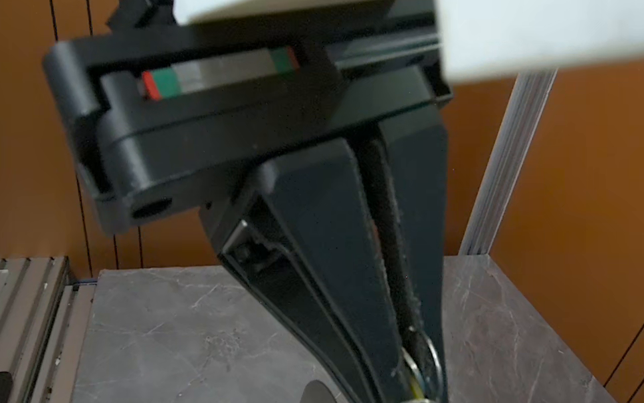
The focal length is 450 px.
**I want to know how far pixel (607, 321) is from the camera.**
61.6 centimeters

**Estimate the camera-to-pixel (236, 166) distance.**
8.6 centimeters

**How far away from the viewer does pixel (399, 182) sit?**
9.9 centimeters

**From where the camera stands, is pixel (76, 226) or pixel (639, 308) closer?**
Pixel (639, 308)

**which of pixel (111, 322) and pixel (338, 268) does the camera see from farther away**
Pixel (111, 322)

